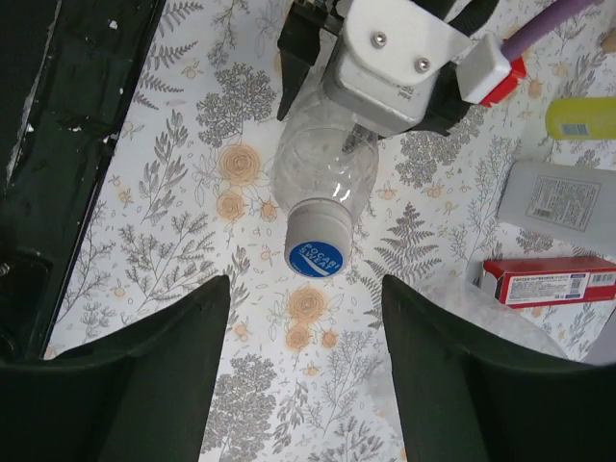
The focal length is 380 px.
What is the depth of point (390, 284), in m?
0.134
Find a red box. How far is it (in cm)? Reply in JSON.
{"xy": [523, 283], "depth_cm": 45.0}
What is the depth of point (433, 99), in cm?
15.3
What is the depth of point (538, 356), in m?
0.072
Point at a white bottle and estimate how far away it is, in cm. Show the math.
Position in the image: (561, 202)
Edge pixels: (555, 238), (567, 167)
Size in the image = √((567 - 555)² + (238 - 167)²) = 72 px
True size ≈ 7.2 cm
Depth = focal length · true size / size in the image = 380 · 7.2 / 72 = 38.0 cm
